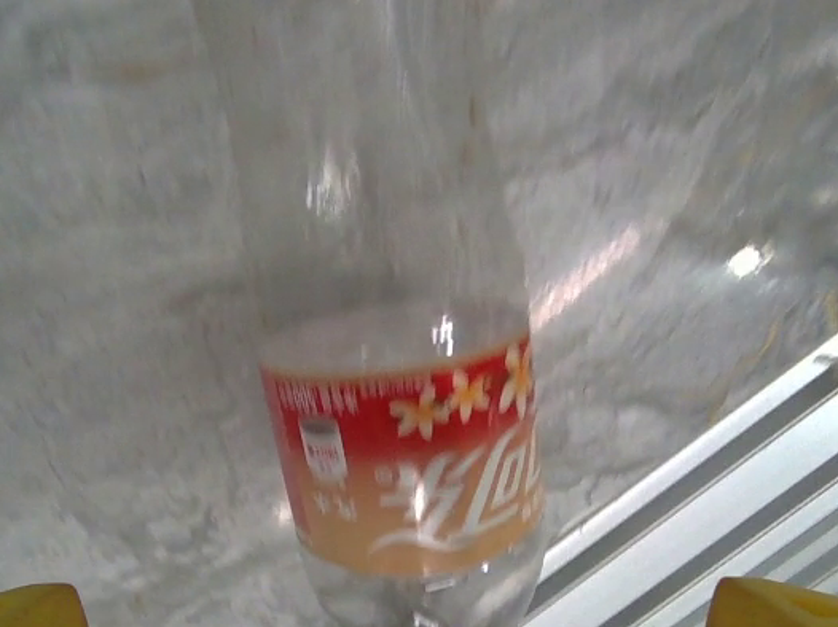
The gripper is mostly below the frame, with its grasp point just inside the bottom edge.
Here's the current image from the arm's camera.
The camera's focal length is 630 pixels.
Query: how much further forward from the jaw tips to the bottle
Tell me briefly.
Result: Looks like 0.099 meters.
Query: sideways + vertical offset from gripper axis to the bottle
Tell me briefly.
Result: That's 0.002 meters left and 0.029 meters up.
